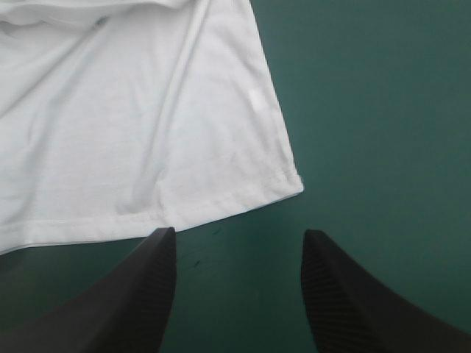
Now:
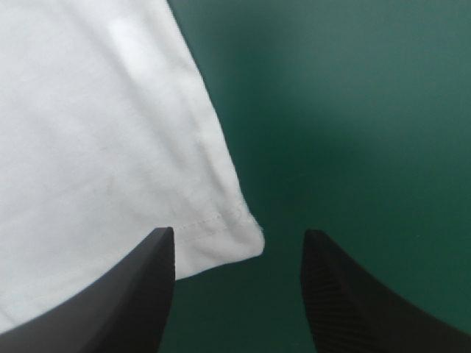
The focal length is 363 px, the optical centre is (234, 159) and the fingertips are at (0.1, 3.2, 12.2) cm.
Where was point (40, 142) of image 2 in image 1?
[207, 134]
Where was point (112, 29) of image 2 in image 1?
[249, 92]
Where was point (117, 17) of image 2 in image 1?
[252, 88]
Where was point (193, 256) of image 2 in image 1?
[268, 193]
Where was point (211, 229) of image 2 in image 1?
[278, 179]
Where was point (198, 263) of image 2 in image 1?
[271, 197]
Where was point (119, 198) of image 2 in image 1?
[236, 164]
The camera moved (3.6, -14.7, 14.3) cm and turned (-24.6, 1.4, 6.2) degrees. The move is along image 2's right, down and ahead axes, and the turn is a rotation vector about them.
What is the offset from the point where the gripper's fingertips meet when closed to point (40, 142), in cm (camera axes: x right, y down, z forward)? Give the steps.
Same point in image 1: (207, 134)
Lens distortion: small
Corrected for the turn = (207, 134) rotated by (24.6, -1.4, -6.2) degrees = (182, -34)
Parallax in y = -34 - 142 = -176 px
Pixels from centre = -34 - 159 = -193 px
Depth = (focal length * move down - pixels from centre * move ahead) / parallax = (363 * (-14.7) - (-193) * 14.3) / (-176) = (-5336.1 - (-2759.9)) / (-176) = -2576.2 / (-176) = 14.6 cm
Right of the camera = (x - centre x) * depth / focal length = (40 - 234) * 14.6 / 363 = -7.8 cm
Down from the camera = (y - centre y) * depth / focal length = (142 - 159) * 14.6 / 363 = -0.7 cm
Offset = (right, down, depth) - fingertips = (-7.8, -0.7, 14.6) - (0.1, 3.2, 12.2) = (-7.9, -3.9, 2.4) cm
Between the fingers? no
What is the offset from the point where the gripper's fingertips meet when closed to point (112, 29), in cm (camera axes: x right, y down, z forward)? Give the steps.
Same point in image 1: (249, 92)
Lens distortion: small
Corrected for the turn = (249, 92) rotated by (24.6, -1.4, -6.2) degrees = (224, -96)
Parallax in y = -96 - 29 = -125 px
Pixels from centre = -96 - 159 = -255 px
Depth = (focal length * move down - pixels from centre * move ahead) / parallax = (363 * (-14.7) - (-255) * 14.3) / (-125) = (-5336.1 - (-3646.5)) / (-125) = -1689.6 / (-125) = 13.5 cm
Right of the camera = (x - centre x) * depth / focal length = (112 - 234) * 13.5 / 363 = -4.5 cm
Down from the camera = (y - centre y) * depth / focal length = (29 - 159) * 13.5 / 363 = -4.8 cm
Offset = (right, down, depth) - fingertips = (-4.5, -4.8, 13.5) - (0.1, 3.2, 12.2) = (-4.6, -8.0, 1.3) cm
Between the fingers? no
